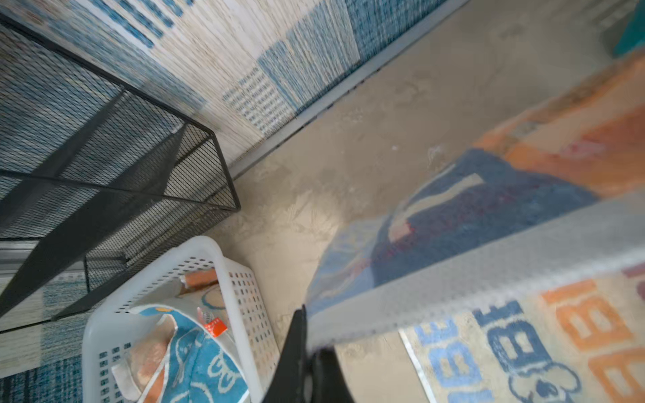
- distance from camera to the spot at pixel 78,125? In mm, please.
- 267 mm
- Give me the depth of the spot at pixel 288,33. In mm, please.
- 285 mm
- depth of the spot at pixel 515,43
In mm, please.
- 269 mm
- 94 mm — is the spot at pixel 454,378 closer than that to the camera?
- nope
- Estimate depth: the spot at pixel 342,192. In mm, please.
- 318 mm
- What is the distance between the camera and the spot at pixel 453,19? In mm, please.
- 304 mm
